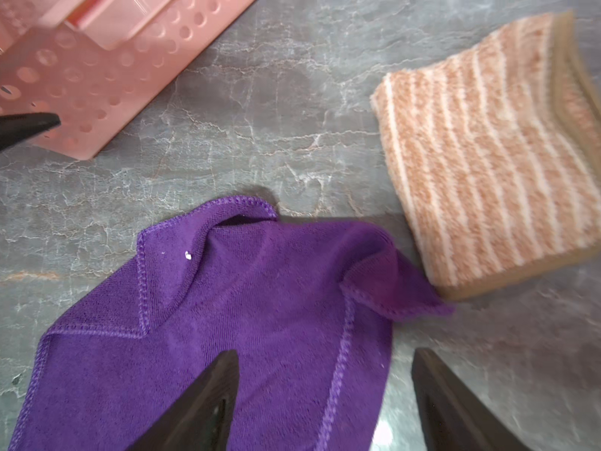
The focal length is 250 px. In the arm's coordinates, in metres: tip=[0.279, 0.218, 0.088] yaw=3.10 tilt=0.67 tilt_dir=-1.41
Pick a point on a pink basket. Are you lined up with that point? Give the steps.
Pink basket: pixel (82, 60)
Going straight down, the gripper lands at: (341, 326)
Gap right in the image ≈ -0.157 m
Gap up in the image ≈ 0.155 m
Image right, in the arm's axes = (cos(yaw), sin(yaw)) = (cos(3.10), sin(3.10)) = (-0.999, 0.042)
Image up, in the arm's axes = (-sin(yaw), cos(yaw)) = (-0.042, -0.999)
Move = gap right · image right + gap up · image up = -0.157 · (-0.999, 0.042) + 0.155 · (-0.042, -0.999) = (0.150, -0.161) m
Target = tip + move = (0.279, 0.218) + (0.150, -0.161) = (0.429, 0.057) m
Distance to move = √(0.150² + (-0.161)²) = 0.220 m
Lined up (within 0.02 m)? 0.220 ≥ 0.02, so no
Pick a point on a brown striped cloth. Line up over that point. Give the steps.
Brown striped cloth: pixel (503, 143)
Going straight down, the gripper lands at: (341, 326)
Gap right in the image ≈ 0.103 m
Gap up in the image ≈ 0.106 m
Image right, in the arm's axes = (cos(yaw), sin(yaw)) = (cos(3.10), sin(3.10)) = (-0.999, 0.042)
Image up, in the arm's axes = (-sin(yaw), cos(yaw)) = (-0.042, -0.999)
Move = gap right · image right + gap up · image up = 0.103 · (-0.999, 0.042) + 0.106 · (-0.042, -0.999) = (-0.107, -0.102) m
Target = tip + move = (0.279, 0.218) + (-0.107, -0.102) = (0.172, 0.116) m
Distance to move = √((-0.107)² + (-0.102)²) = 0.148 m
Lined up to begin with (within 0.02 m)? 0.148 ≥ 0.02, so no
